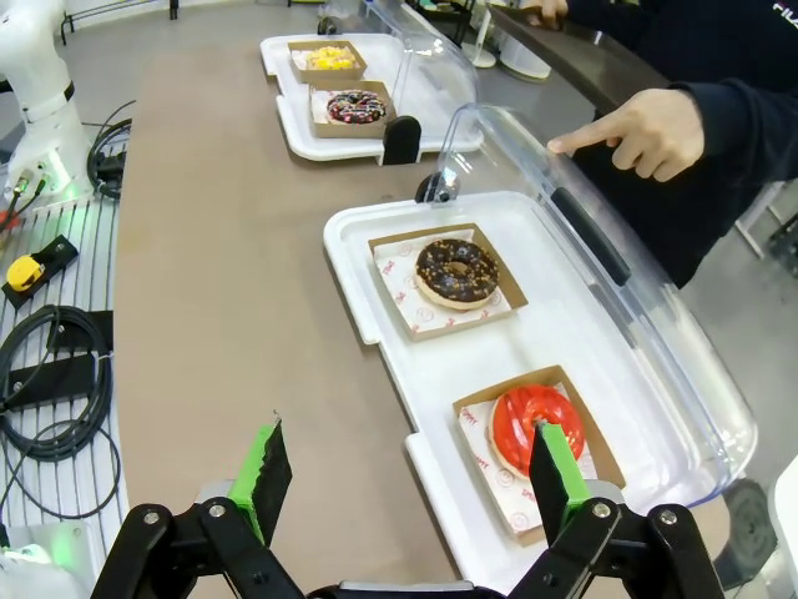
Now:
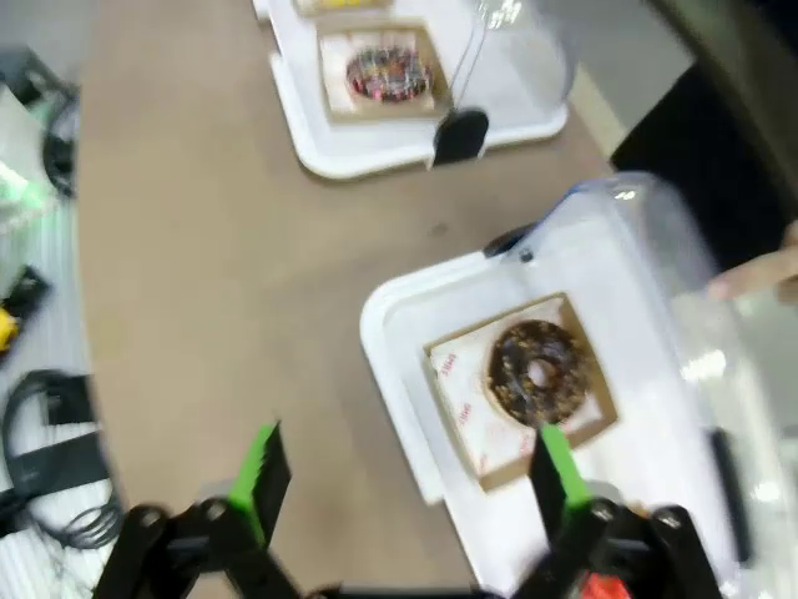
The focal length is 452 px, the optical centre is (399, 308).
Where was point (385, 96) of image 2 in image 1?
[353, 119]
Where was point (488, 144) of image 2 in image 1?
[422, 149]
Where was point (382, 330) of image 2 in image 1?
[339, 233]
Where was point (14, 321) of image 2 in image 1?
[38, 266]
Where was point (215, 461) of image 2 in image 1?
[199, 319]
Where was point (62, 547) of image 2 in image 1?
[22, 456]
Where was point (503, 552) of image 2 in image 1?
[437, 407]
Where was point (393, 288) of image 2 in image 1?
[349, 214]
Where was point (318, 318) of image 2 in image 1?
[294, 237]
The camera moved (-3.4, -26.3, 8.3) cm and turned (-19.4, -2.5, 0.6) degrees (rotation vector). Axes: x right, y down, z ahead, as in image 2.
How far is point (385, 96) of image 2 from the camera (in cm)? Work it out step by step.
Match in image 1: (353, 119)
Lens distortion: too large to triangulate
Depth by eye ~ 42.4 cm
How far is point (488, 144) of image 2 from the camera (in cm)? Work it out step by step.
Match in image 1: (422, 149)
Lens distortion: too large to triangulate
Depth by eye ~ 43.6 cm
